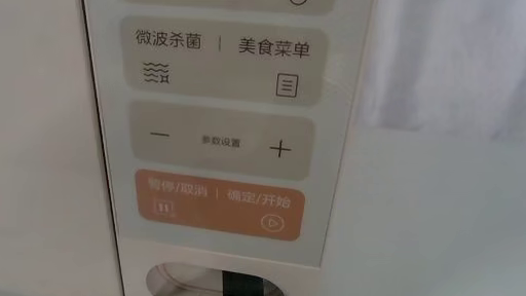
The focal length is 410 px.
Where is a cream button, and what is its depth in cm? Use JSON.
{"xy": [182, 283], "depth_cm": 16.7}
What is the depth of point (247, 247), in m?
0.15
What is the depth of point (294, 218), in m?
0.14
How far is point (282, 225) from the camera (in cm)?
14.0
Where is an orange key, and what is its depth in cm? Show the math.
Position in the image: (217, 202)
Endpoints: (137, 195), (302, 216)
Apparent size = √((302 - 137)² + (216 - 195)²) = 166 px
Real size ≈ 5.9 cm
Depth = focal length × real size / apparent size = 410 × 5.9 / 166 = 14.6 cm
